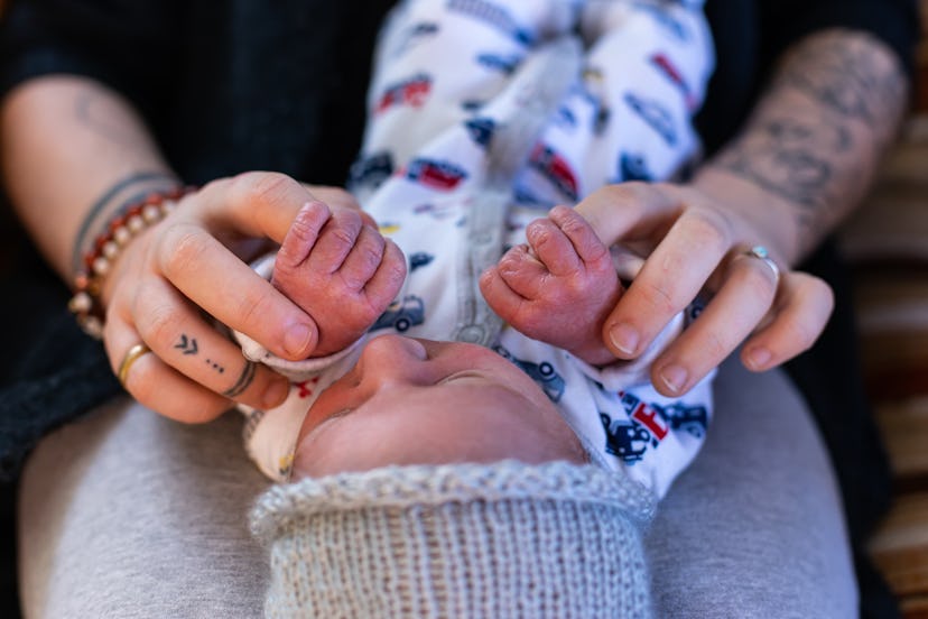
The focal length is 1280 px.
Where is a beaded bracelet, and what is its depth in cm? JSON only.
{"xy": [112, 251], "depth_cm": 42.9}
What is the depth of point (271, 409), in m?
0.378
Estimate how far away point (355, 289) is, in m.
0.336
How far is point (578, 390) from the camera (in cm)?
37.0
